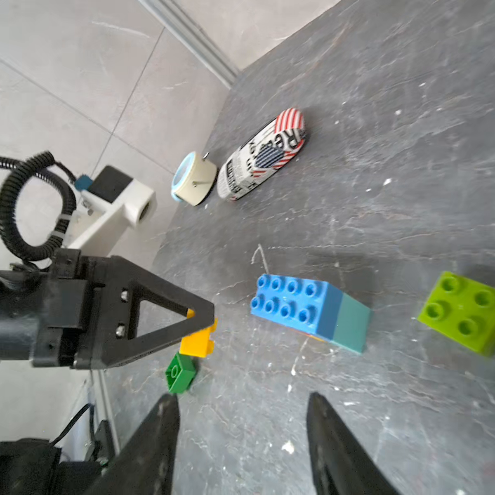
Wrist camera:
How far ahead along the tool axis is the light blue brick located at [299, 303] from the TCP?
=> approximately 87 millimeters
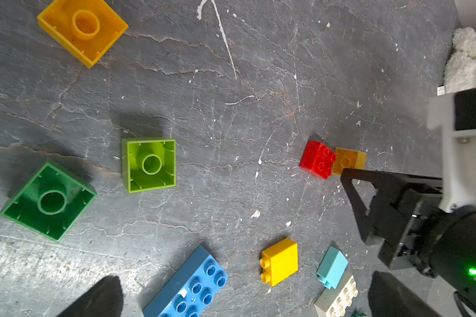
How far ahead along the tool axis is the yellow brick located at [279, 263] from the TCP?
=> approximately 127 millimeters
